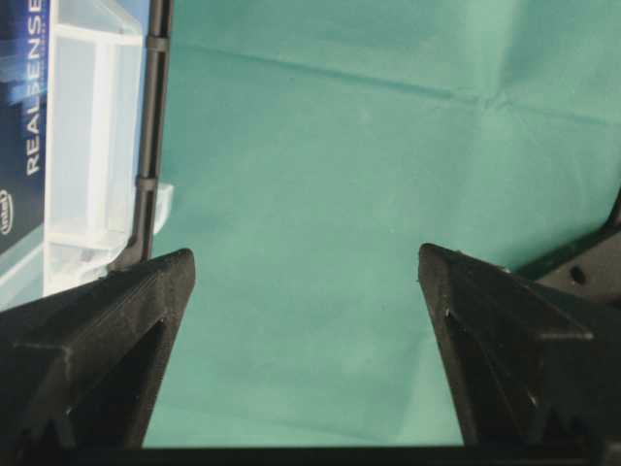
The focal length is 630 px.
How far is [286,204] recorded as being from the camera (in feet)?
1.292

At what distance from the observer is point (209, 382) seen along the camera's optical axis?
17.29 inches

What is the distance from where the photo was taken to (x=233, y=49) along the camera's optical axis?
36.2cm

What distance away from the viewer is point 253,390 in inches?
17.34

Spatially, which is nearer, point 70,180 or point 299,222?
point 70,180

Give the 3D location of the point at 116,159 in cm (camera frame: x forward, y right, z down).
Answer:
(21.5, -6.5, -2.8)

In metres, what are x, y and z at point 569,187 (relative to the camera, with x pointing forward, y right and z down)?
(0.384, 0.160, -0.033)

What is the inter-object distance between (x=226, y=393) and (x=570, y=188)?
26.4cm

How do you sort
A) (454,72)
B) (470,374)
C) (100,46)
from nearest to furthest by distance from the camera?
(470,374) < (100,46) < (454,72)

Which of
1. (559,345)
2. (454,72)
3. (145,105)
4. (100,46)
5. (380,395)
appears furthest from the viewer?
(380,395)

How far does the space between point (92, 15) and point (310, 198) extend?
0.702ft

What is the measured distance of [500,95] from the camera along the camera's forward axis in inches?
14.43

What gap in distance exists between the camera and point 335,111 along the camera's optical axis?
1.223 ft

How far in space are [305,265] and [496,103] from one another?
0.501 ft

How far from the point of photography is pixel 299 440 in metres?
0.453

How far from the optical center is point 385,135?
37.7 cm

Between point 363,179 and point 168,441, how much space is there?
0.238 metres

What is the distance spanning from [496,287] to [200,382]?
354 millimetres

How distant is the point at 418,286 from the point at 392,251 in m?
0.030

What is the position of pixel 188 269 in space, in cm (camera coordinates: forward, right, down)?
(16.2, -3.0, 0.7)

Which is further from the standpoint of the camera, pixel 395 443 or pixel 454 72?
pixel 395 443

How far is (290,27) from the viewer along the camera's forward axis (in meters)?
0.357
